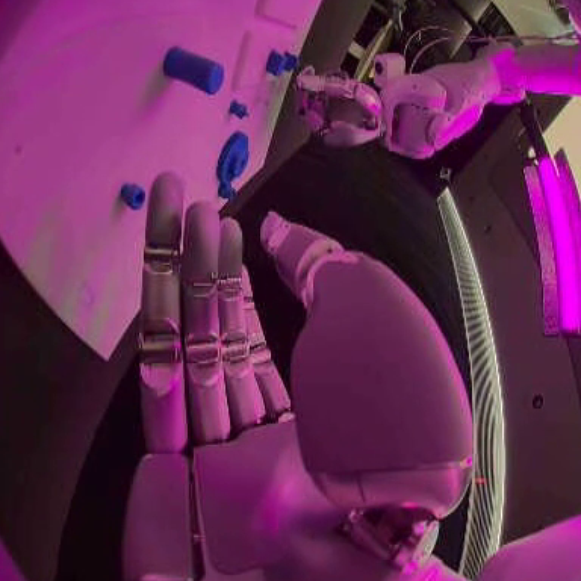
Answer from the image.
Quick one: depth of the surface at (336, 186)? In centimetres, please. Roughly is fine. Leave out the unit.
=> 130
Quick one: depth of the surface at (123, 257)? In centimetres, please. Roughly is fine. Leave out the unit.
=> 15
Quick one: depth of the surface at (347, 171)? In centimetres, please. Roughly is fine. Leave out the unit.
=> 144
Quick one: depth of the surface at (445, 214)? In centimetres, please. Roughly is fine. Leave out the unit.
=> 191
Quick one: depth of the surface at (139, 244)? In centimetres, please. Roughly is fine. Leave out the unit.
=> 16
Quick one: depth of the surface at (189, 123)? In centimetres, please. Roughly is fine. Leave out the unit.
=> 15
